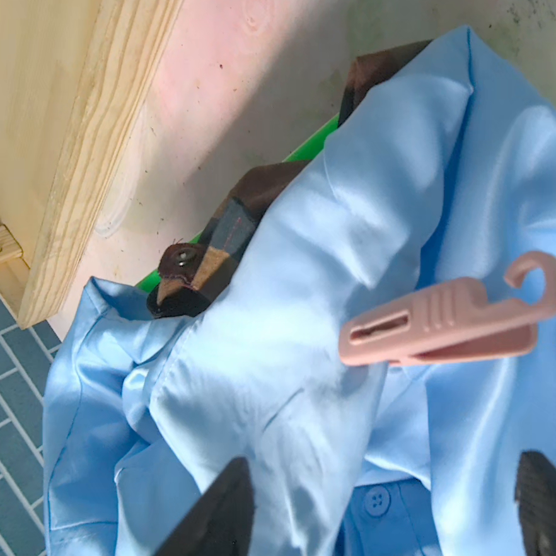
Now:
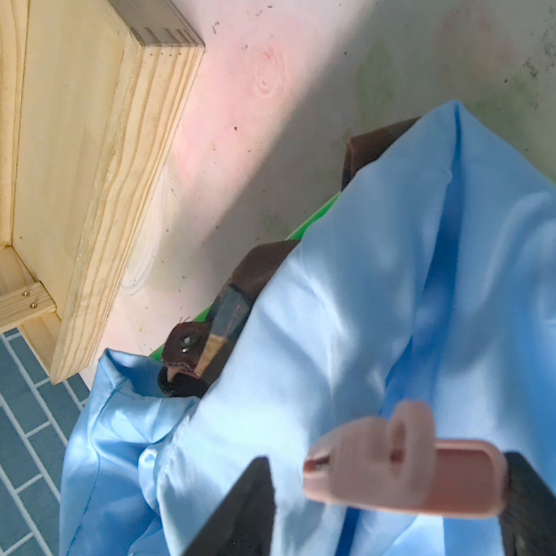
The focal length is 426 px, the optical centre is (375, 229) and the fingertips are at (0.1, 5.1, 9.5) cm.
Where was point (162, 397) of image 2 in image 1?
[151, 319]
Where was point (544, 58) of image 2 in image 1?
[526, 5]
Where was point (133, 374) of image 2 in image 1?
[119, 302]
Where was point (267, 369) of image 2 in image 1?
[286, 270]
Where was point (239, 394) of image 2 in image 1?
[255, 296]
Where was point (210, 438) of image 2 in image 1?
[223, 341]
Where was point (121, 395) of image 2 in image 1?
[107, 320]
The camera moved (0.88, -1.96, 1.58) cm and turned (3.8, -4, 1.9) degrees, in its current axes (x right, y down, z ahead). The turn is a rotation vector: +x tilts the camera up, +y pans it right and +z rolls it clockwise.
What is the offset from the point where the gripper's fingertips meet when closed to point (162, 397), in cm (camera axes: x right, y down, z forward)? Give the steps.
Match in image 1: (151, 319)
Lens distortion: small, but non-square pixels can throw off triangulation
Depth by eye ~ 27.2 cm
Right of the camera ~ -13.7 cm
Down from the camera ~ 10.0 cm
From the fingertips = (right, down, depth) - fingertips = (-13.7, 10.0, 27.2) - (0.1, 5.1, 9.5) = (-13.8, 4.9, 17.7) cm
Between the fingers? no
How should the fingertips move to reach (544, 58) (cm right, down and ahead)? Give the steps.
Match in image 1: (526, 5)
Lens distortion: small, but non-square pixels can throw off triangulation
Depth by eye ~ 21.1 cm
Right of the camera ~ 8.3 cm
Down from the camera ~ -7.9 cm
From the fingertips = (right, down, depth) - fingertips = (8.3, -7.9, 21.1) - (0.1, 5.1, 9.5) = (8.2, -13.0, 11.6) cm
Between the fingers? no
